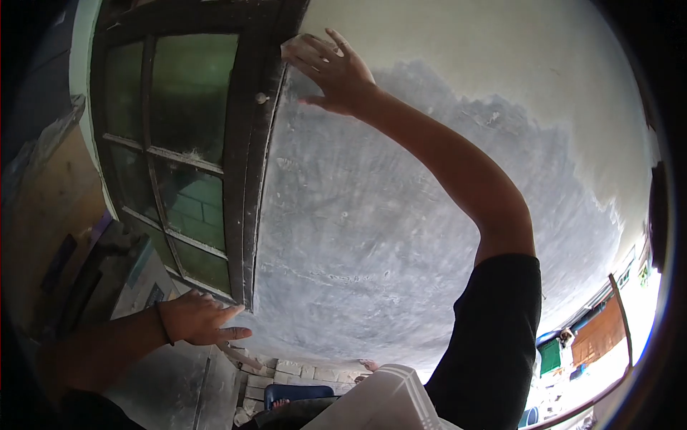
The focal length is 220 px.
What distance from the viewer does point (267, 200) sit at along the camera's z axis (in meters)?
0.516

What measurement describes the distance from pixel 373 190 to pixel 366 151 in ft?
0.295

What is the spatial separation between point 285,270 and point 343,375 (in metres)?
1.499

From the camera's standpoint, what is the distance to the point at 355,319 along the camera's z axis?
866 millimetres

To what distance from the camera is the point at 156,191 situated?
56.1 cm

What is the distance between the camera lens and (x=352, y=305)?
2.570 ft

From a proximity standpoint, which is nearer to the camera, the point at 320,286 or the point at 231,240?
the point at 231,240

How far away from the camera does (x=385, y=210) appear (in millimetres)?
487

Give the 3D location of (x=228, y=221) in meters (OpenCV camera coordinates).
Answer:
(-0.298, 0.011, 0.590)

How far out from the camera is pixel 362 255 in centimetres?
59.2

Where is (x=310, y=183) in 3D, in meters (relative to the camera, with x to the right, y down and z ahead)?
(-0.044, -0.073, 0.470)

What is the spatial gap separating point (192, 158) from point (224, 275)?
514 millimetres

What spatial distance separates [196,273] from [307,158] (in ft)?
2.764

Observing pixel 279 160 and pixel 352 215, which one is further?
pixel 352 215

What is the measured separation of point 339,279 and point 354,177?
364 millimetres

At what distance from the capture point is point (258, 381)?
4.357 ft

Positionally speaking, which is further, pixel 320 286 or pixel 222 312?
pixel 320 286

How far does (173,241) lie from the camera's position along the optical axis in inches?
28.52

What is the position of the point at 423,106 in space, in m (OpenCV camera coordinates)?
(0.165, -0.197, 0.331)

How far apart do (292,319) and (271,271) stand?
391 millimetres

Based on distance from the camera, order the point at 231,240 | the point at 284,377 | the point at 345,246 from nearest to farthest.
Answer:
the point at 345,246, the point at 231,240, the point at 284,377

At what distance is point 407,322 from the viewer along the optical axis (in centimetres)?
85.4

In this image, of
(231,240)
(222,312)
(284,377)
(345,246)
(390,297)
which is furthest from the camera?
(284,377)
